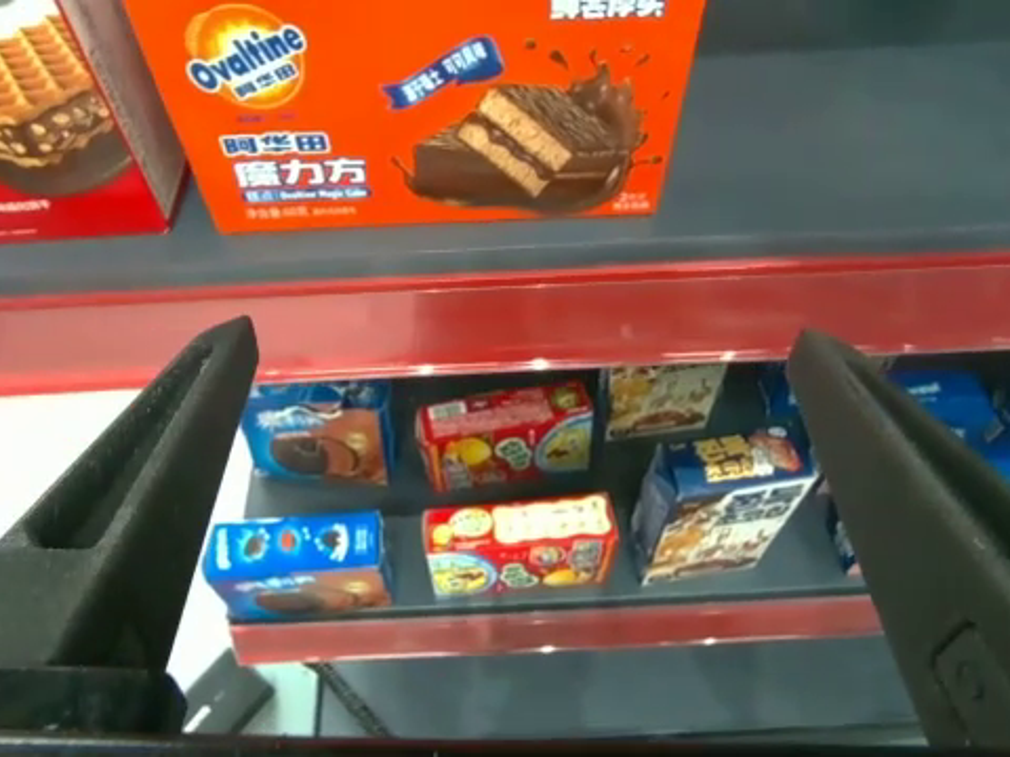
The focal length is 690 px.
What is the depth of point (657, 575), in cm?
59.0
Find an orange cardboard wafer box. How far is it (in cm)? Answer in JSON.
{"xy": [423, 106], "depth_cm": 22.9}
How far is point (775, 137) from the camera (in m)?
0.304
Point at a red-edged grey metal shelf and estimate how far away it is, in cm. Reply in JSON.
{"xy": [489, 316], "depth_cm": 26.8}
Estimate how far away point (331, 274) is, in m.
0.269
